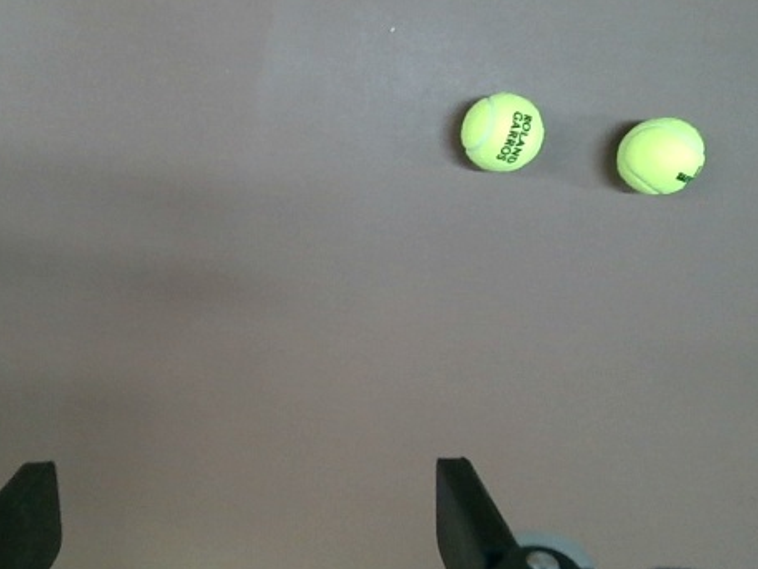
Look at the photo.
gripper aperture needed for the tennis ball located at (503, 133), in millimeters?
68

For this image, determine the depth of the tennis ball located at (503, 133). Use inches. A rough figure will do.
21

